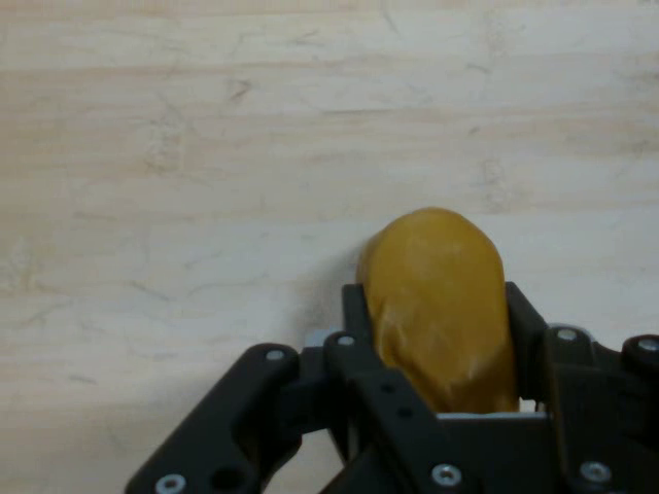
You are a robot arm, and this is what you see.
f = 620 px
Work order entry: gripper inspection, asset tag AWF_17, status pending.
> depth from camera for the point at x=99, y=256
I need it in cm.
22 cm
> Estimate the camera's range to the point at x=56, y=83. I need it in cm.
24 cm
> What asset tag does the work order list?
The work order lists asset tag AWF_17.
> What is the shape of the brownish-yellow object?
Rounded and oblong
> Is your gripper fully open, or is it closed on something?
It is closed on an object held between its fingers.
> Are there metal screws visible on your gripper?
Yes, several metal screws are visible on the gripper.
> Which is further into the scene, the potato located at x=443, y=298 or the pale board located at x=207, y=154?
The pale board
